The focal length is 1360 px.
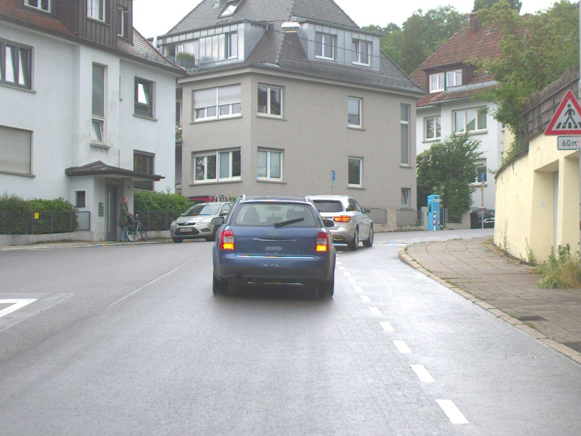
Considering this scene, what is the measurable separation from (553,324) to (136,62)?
133ft

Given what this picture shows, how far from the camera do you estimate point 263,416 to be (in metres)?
9.17

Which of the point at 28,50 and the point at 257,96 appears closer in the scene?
the point at 28,50

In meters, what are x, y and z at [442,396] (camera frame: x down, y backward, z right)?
(1.34, -10.23, 1.14)

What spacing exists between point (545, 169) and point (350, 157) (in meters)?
39.2

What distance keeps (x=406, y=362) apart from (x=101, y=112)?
132 feet

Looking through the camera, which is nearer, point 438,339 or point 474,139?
point 438,339

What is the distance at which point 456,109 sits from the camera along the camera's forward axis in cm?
7974

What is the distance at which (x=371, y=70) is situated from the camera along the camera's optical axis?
226 ft

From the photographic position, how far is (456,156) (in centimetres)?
7257

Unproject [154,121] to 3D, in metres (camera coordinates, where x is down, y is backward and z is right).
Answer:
(-3.93, -55.71, -5.60)

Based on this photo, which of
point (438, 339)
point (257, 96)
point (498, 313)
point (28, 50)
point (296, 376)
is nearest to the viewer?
point (296, 376)

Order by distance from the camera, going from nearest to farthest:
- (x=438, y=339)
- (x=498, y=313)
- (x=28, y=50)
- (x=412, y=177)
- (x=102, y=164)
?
(x=438, y=339), (x=498, y=313), (x=28, y=50), (x=102, y=164), (x=412, y=177)

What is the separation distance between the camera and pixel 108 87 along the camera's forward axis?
173ft

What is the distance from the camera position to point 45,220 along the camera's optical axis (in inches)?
1843

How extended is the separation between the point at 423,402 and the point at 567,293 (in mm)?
10991

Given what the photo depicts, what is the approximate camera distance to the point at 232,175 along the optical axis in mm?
65129

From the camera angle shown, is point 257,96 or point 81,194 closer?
point 81,194

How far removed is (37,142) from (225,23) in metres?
26.6

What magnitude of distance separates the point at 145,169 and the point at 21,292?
35654 mm

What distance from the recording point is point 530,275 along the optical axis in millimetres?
24857

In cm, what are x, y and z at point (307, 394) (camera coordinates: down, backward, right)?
(132, -1023, 13)

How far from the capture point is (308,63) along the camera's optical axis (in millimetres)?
65326
